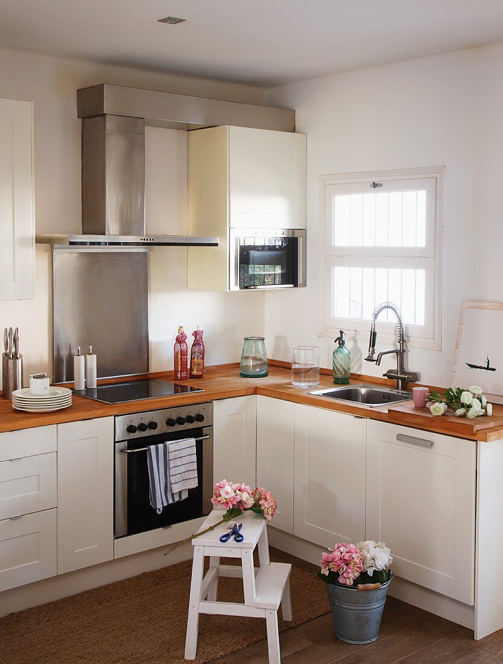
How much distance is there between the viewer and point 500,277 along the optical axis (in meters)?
3.53

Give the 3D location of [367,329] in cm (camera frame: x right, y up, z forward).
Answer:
(67, 2, 423)

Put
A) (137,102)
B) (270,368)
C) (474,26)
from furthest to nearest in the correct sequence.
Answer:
1. (270,368)
2. (137,102)
3. (474,26)

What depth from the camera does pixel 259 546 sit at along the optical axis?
3.23 metres

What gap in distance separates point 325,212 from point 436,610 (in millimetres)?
2303

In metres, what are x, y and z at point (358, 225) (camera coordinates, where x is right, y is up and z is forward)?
(0.62, 0.62, 4.24)

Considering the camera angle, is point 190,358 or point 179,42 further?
point 190,358

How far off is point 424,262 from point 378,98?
0.96 m

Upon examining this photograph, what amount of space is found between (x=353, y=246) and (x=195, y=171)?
3.41 feet

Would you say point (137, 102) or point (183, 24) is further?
point (137, 102)

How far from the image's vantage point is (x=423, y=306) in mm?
3916

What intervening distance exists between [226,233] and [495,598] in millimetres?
2317

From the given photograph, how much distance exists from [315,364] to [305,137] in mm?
1422

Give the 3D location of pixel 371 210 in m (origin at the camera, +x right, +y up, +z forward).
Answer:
(0.68, 0.69, 4.16)

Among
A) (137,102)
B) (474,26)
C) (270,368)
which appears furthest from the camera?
(270,368)

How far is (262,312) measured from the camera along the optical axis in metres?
4.89

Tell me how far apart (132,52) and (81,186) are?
2.47 feet

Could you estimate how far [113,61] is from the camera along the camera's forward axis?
3.92 metres

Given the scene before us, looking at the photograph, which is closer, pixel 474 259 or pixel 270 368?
pixel 474 259

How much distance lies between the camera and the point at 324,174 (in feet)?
14.4

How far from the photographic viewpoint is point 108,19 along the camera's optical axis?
317cm

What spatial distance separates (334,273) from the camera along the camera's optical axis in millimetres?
4410

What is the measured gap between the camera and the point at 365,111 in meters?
4.11
